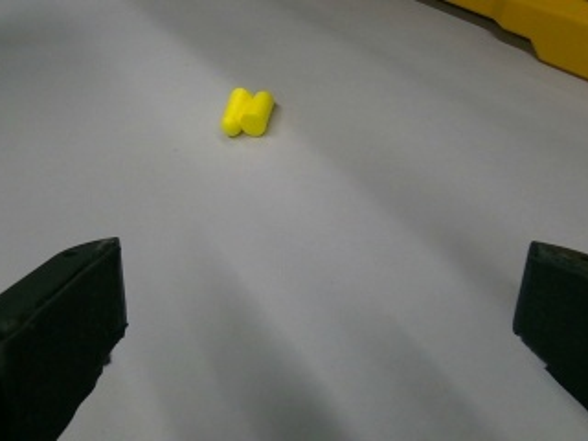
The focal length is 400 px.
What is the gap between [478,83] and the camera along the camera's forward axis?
0.197 metres

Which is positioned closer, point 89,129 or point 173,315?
point 173,315

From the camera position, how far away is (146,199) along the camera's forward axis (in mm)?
179

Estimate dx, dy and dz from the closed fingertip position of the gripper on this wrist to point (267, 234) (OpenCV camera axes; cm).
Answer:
(-1.5, -0.1, 4.8)

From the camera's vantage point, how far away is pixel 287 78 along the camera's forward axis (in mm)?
218

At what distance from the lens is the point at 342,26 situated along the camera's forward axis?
0.791 feet

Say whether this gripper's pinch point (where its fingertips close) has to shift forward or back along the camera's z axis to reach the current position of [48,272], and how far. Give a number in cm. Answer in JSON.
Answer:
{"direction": "back", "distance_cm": 4.7}

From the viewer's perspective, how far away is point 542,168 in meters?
0.162

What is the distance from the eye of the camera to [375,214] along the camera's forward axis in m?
0.159

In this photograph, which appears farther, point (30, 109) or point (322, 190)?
point (30, 109)

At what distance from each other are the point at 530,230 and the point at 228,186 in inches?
4.72

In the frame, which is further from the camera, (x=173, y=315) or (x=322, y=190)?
(x=322, y=190)

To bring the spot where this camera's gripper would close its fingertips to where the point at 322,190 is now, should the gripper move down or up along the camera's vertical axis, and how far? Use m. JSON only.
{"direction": "up", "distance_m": 0.019}

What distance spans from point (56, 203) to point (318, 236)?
127 mm

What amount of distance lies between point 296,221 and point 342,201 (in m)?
0.021

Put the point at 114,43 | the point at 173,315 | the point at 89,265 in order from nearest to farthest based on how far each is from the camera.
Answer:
the point at 89,265, the point at 173,315, the point at 114,43

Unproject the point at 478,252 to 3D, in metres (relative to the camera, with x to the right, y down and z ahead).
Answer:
(0.065, 0.011, 0.144)

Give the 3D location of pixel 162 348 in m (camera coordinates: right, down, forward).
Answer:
(-0.046, 0.045, 0.137)

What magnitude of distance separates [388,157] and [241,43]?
5.14 inches

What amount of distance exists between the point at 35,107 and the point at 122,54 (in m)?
0.064

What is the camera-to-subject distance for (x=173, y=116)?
0.212 meters

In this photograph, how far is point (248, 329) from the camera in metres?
0.137

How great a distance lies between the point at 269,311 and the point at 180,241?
0.050 metres

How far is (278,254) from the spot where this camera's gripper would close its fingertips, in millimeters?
43

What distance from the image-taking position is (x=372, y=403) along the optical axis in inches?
4.70

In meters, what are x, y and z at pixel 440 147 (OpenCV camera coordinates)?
(0.063, -0.031, 0.175)

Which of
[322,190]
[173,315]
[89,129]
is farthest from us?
[89,129]
